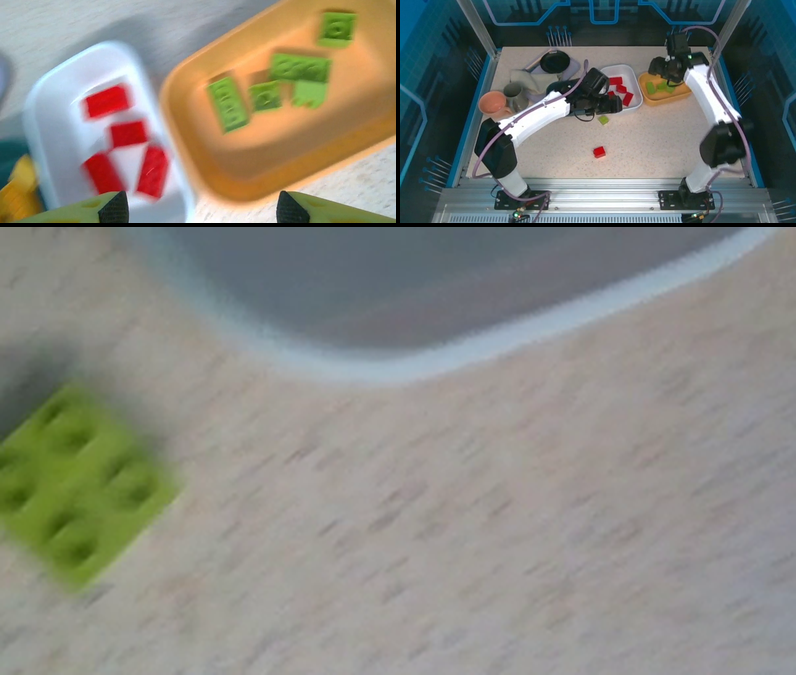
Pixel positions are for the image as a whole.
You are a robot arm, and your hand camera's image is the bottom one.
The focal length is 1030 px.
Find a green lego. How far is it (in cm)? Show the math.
Position in the image: (72, 478)
Edge pixels: (13, 541), (130, 424)
Apparent size = sqrt((130 - 13)**2 + (541 - 424)**2) = 165 px
Real size ~ 3.3 cm
Distance from the camera = focal length * real size / apparent size = 1030 * 3.3 / 165 = 20.6 cm
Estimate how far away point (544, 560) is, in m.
0.279
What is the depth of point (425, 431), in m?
0.261
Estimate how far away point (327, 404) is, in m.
0.249
